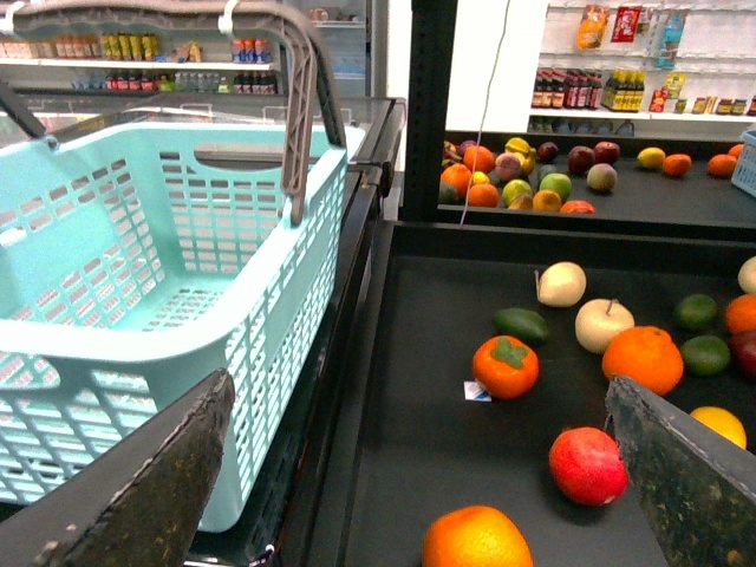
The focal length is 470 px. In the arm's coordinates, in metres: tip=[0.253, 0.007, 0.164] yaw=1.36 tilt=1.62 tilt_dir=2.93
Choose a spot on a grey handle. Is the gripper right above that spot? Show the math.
Grey handle: at (301, 106)
Going straight down, the gripper lands: below the picture
Gap right in the picture ≈ -0.049 m
Gap up in the picture ≈ 0.191 m
Picture right, in the arm's axes = (cos(yaw), sin(yaw)) = (cos(1.36), sin(1.36)) = (0.209, 0.978)
Picture up, in the arm's axes = (-sin(yaw), cos(yaw)) = (-0.978, 0.209)
Move = gap right × picture right + gap up × picture up = -0.049 × (0.209, 0.978) + 0.191 × (-0.978, 0.209) = (-0.197, -0.008) m
Goal = tip + move = (0.253, 0.007) + (-0.197, -0.008) = (0.056, -0.001) m
Distance to move = √((-0.197)² + (-0.008)²) = 0.197 m
Lined up (within 0.02 m)? 0.197 ≥ 0.02, so no
